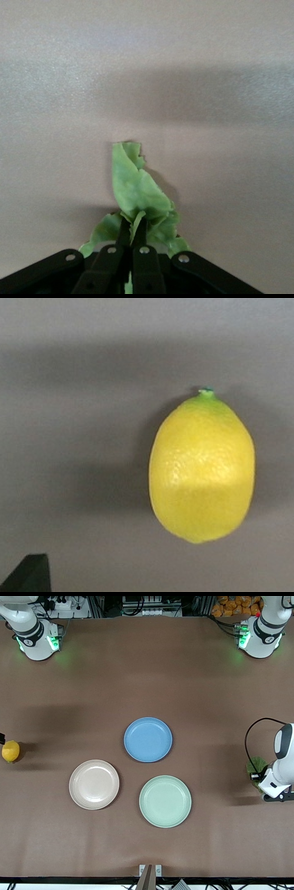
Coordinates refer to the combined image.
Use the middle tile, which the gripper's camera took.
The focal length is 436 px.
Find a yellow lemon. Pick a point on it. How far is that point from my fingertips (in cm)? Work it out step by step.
Where the fingertips would meet: pixel (178, 559), depth ≈ 16.4 cm
Yellow lemon: pixel (202, 469), depth ≈ 22.2 cm
Ahead = object depth - fingertip depth = 22.2 - 16.4 = 5.8 cm
Right of the fingertips ≈ 0.9 cm
Down from the fingertips ≈ -2.5 cm
Total distance = √(ahead² + right² + down²) = √(5.8² + 0.9² + (-2.5)²) = 6.4 cm
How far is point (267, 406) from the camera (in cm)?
28.1
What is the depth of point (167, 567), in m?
0.31
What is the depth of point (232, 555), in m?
0.30
